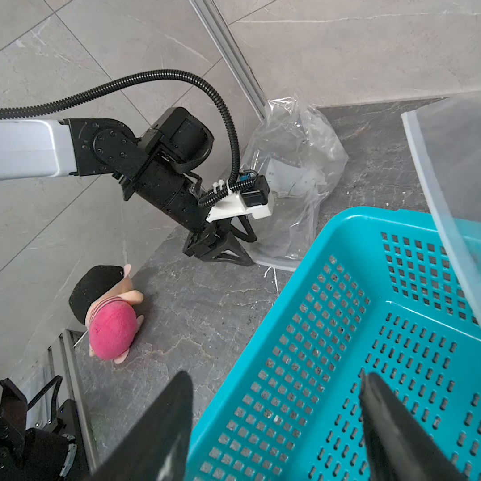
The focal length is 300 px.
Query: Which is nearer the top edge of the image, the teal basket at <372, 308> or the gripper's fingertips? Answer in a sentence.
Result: The teal basket at <372, 308> is nearer the top of the image than the gripper's fingertips.
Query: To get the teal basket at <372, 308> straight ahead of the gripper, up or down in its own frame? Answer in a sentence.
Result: To aim directly at the teal basket at <372, 308>, the end effector must shift, in its own frame, down.
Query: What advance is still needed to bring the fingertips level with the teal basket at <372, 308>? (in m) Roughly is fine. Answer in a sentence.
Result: Ignoring sideways offset, the teal basket at <372, 308> is ahead of the fingertips along the gripper's pointing direction by 0.19m.
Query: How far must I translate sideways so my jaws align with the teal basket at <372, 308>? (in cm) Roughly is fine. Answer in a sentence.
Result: Seen from the wrist camera, the teal basket at <372, 308> is offset from the fingertips by 10cm to the right.
